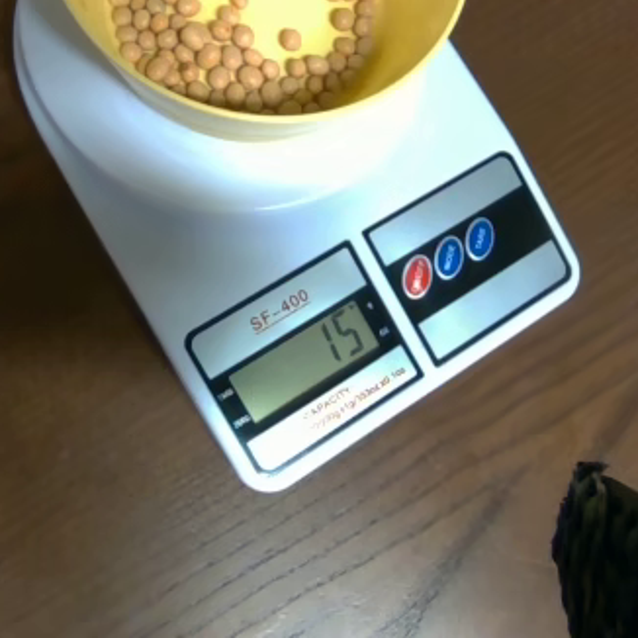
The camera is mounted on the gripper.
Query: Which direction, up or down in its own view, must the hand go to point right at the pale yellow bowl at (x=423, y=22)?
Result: Up
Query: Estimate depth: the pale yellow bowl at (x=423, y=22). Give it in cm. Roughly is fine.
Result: 19 centimeters
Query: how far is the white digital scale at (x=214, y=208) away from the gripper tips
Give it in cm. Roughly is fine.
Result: 13 centimeters
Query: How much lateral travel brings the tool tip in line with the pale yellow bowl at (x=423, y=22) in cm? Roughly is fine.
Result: Right: 5 centimeters
